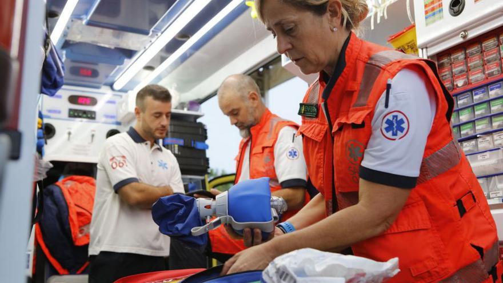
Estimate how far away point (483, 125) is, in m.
2.047
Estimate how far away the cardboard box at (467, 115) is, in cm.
213.3
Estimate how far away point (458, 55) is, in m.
2.188
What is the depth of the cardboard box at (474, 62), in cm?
210.5
